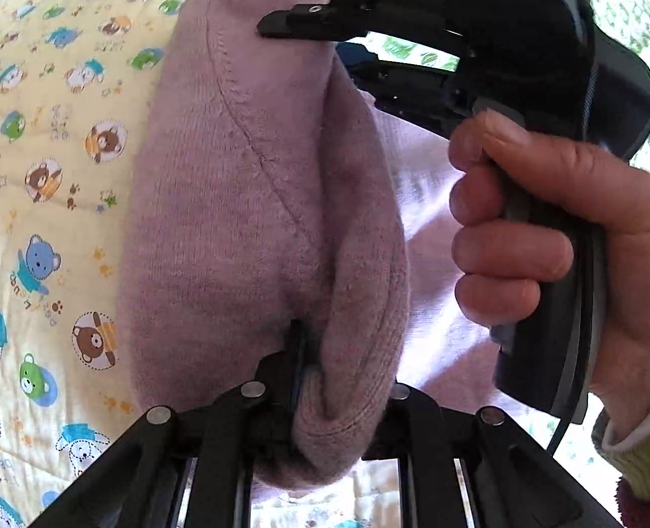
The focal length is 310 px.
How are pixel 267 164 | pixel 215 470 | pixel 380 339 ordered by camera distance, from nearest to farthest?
pixel 215 470
pixel 380 339
pixel 267 164

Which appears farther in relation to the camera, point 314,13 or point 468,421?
point 314,13

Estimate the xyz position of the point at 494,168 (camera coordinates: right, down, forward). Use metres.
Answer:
(0.048, -0.026, 0.075)

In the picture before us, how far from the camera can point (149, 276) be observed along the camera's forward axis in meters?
0.103

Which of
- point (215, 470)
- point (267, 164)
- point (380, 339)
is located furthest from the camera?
point (267, 164)

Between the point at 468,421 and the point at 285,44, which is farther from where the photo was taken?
the point at 285,44

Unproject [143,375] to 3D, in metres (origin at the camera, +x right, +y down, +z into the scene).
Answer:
(-0.070, 0.044, 0.101)

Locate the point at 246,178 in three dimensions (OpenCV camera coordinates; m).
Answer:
(-0.031, -0.033, 0.115)

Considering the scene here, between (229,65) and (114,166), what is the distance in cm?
7.6

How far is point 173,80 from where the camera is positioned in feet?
0.394

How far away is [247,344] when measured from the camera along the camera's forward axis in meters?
0.109

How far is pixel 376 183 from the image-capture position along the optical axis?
0.354 feet

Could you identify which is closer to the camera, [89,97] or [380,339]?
[380,339]

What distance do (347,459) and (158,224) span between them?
10.3 centimetres

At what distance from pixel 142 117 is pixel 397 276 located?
151mm

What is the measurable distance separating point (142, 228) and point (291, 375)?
0.264 ft

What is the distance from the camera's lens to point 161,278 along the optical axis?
0.339 ft

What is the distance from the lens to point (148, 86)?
136mm

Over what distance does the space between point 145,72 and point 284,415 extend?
188 millimetres

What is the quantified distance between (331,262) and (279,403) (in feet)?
0.182

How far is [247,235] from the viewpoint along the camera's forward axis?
110mm

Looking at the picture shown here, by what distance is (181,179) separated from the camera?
0.112 meters

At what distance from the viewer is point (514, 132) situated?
0.210ft
